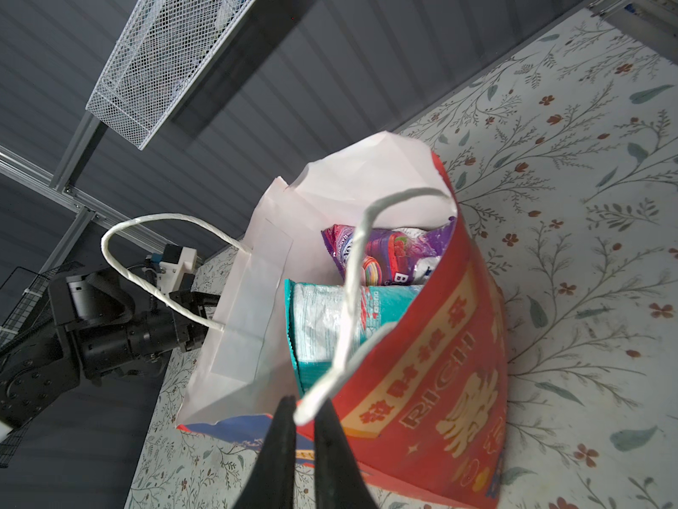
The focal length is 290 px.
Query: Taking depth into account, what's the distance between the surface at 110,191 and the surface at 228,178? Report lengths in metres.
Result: 0.358 m.
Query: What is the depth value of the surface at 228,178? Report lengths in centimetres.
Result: 73.4 cm.
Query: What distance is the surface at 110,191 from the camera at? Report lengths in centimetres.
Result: 74.6 cm.
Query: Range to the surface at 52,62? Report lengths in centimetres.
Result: 48.7 cm.
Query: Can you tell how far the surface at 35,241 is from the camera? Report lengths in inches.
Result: 25.3 in.
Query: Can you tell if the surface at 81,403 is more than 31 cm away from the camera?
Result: Yes.
